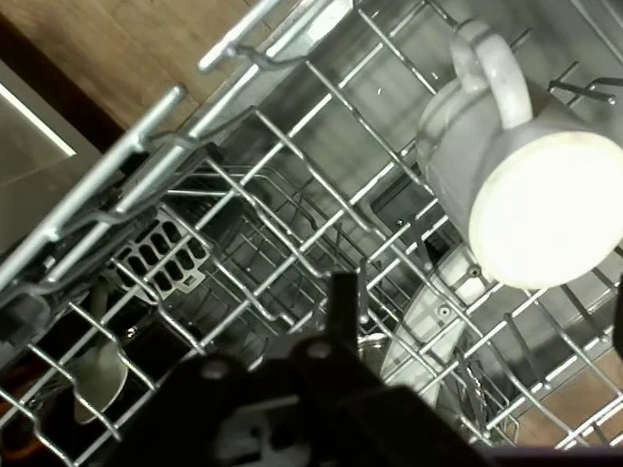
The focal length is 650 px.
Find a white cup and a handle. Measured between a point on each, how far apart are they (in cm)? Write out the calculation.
White cup: at (529, 178), depth: about 27.9 cm
Handle: at (486, 65), depth: about 27.5 cm
Offset across the image: about 5.1 cm
Depth offset = 27.9 - 27.5 = 0.4 cm
Straight-line distance = sqrt(offset across the image^2 + depth offset^2) = sqrt(5.1^2 + 0.4^2) = 5.1 cm
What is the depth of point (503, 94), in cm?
27.6
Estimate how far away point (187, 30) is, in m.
0.923
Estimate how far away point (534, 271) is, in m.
0.302
